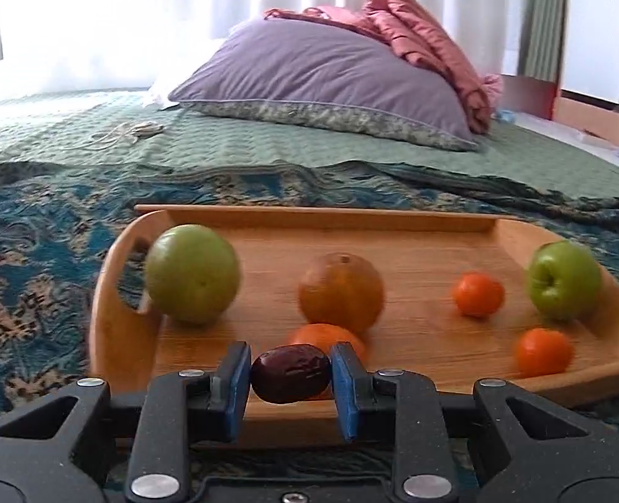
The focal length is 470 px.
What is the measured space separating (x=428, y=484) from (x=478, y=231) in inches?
16.52

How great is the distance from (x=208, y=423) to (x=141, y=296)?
20.1 cm

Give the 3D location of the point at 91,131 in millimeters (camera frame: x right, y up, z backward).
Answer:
(-428, 234, -820)

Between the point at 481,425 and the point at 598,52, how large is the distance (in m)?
1.726

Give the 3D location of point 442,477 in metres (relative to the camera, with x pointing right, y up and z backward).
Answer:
(0.021, -0.035, -0.063)

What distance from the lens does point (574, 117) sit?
1.508 metres

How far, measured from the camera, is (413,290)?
0.334 metres

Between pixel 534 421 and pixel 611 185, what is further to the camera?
pixel 611 185

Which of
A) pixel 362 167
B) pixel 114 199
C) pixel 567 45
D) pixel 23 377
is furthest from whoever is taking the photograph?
pixel 567 45

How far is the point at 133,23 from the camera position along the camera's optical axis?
1429 millimetres

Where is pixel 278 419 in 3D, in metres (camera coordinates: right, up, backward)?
(-0.013, -0.071, -0.187)

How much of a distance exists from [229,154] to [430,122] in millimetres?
445

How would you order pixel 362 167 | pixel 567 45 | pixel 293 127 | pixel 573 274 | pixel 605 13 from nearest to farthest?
pixel 573 274 → pixel 362 167 → pixel 293 127 → pixel 605 13 → pixel 567 45

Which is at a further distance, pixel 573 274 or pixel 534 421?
pixel 573 274

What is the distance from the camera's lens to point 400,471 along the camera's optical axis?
0.066 metres

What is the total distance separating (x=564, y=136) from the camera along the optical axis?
4.093 feet

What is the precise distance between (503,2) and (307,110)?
122.0cm

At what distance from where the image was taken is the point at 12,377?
0.211 meters

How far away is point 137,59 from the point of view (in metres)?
1.493

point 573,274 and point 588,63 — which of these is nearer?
point 573,274

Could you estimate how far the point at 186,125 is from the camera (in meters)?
0.897

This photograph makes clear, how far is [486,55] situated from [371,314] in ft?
5.697

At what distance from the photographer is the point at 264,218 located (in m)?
0.409
